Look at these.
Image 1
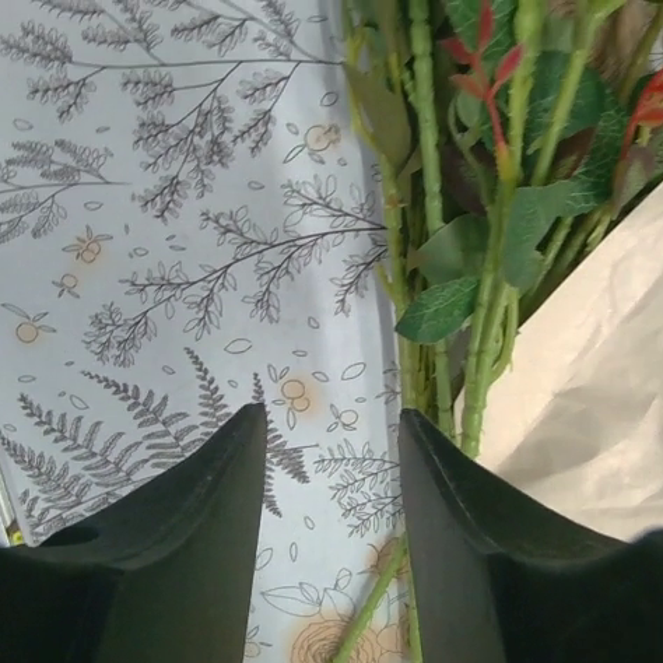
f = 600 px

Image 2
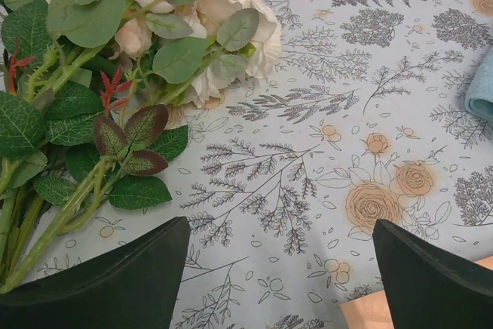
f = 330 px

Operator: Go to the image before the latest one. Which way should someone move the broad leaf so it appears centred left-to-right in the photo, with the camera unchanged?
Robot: Left.
